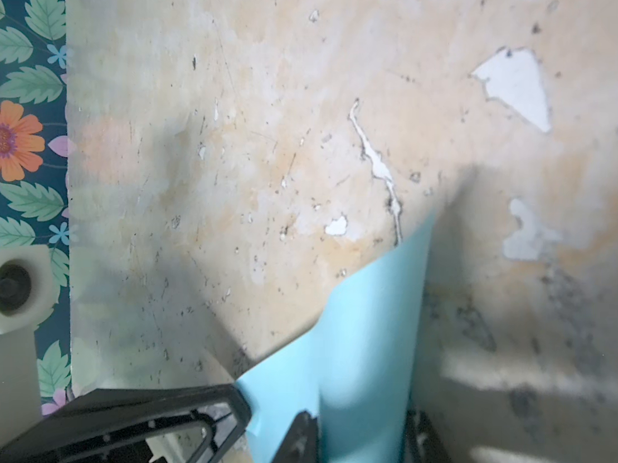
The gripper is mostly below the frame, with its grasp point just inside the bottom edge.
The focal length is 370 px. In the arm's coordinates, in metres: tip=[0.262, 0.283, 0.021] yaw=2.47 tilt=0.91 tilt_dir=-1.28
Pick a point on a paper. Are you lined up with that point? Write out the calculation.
Paper: at (364, 384)
Going straight down, the gripper lands at: (349, 432)
Offset right in the picture ≈ 0.003 m
Offset up in the picture ≈ 0.012 m
Picture right, in the arm's axes = (cos(yaw), sin(yaw)) = (cos(2.47), sin(2.47)) = (-0.783, 0.622)
Picture up, in the arm's axes = (-sin(yaw), cos(yaw)) = (-0.622, -0.783)
Move = offset right × picture right + offset up × picture up = 0.003 × (-0.783, 0.622) + 0.012 × (-0.622, -0.783) = (-0.010, -0.008) m
New position = tip + move = (0.262, 0.283) + (-0.010, -0.008) = (0.252, 0.275) m
Distance to move = √((-0.010)² + (-0.008)²) = 0.013 m
Lined up (within 0.02 m)? 0.013 < 0.02, so yes
